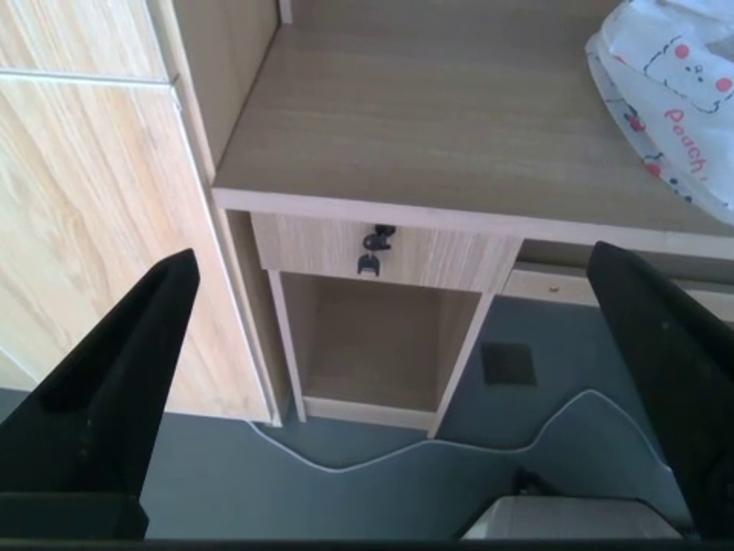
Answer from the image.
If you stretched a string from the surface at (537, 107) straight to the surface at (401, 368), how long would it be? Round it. That's roughly 64 centimetres.
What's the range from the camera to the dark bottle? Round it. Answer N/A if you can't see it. N/A
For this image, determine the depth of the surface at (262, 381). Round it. Maybe 88 centimetres.
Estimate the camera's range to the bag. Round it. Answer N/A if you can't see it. About 43 centimetres.
